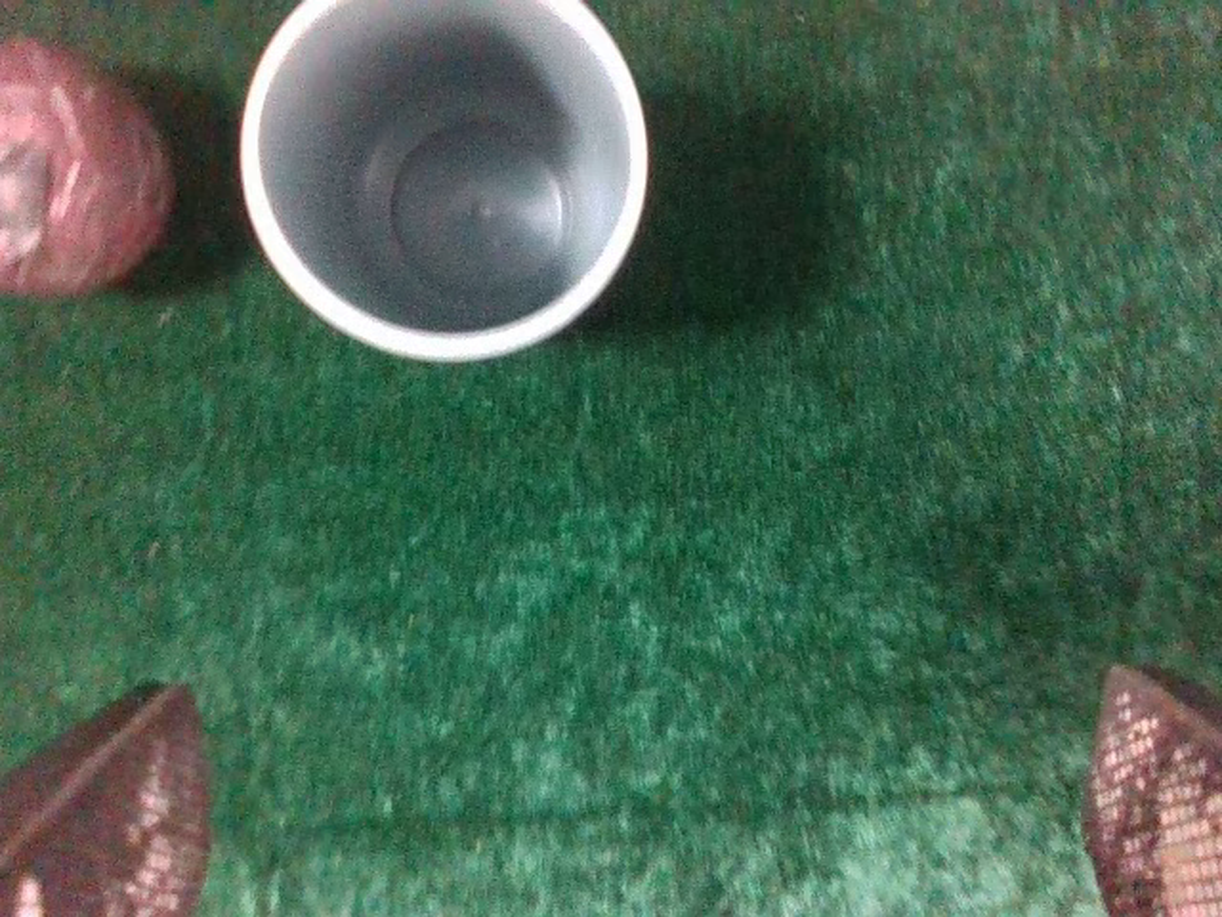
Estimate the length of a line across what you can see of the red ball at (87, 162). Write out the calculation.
True size ~ 5.1 cm
Endpoints: (87, 63), (87, 291)
Apparent size = 291 - 63 = 228 px
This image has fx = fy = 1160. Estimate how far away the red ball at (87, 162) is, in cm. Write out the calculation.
Distance from the camera = focal length * true size / apparent size = 1160 * 5.1 / 228 = 25.9 cm
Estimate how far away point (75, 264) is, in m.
0.271
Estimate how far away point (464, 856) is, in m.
0.341
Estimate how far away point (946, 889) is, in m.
0.352
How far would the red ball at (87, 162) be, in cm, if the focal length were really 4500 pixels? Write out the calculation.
Distance from the camera = focal length * true size / apparent size = 4500 * 5.1 / 228 = 100.7 cm
